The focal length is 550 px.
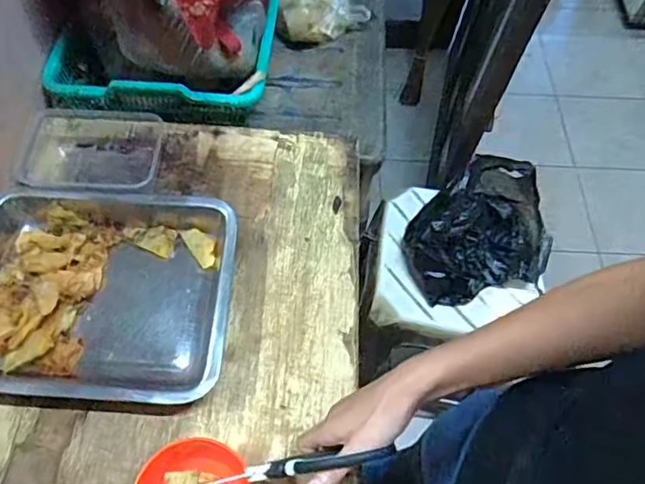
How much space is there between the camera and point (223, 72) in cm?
73.0

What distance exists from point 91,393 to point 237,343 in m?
0.160

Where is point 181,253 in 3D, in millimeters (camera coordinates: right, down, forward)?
(-169, 13, 643)

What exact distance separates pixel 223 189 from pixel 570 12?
1.895m

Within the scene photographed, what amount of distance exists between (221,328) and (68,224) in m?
0.236

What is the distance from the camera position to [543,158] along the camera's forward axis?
171.2cm

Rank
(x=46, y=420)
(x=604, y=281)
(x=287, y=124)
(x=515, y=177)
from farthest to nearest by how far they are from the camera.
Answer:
(x=515, y=177)
(x=287, y=124)
(x=46, y=420)
(x=604, y=281)

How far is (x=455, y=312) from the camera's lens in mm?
941

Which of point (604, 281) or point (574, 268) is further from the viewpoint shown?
point (574, 268)

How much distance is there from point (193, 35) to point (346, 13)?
0.341 meters

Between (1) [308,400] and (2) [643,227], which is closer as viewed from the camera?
(1) [308,400]

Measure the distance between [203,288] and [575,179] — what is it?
143.9cm

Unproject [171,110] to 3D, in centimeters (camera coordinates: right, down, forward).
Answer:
(-21.6, -18.9, 76.8)

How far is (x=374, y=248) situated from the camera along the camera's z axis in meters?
0.985

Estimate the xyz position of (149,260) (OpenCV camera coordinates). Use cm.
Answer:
(-20.6, 2.2, 63.8)

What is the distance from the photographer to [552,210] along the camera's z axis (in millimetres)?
1746

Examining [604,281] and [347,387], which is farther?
[347,387]

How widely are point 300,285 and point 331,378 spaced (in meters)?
0.115

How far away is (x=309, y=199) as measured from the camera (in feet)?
2.310

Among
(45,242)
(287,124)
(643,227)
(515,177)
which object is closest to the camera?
(45,242)

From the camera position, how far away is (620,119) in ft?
5.814

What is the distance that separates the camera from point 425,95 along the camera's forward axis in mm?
1799

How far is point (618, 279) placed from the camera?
40.9 centimetres
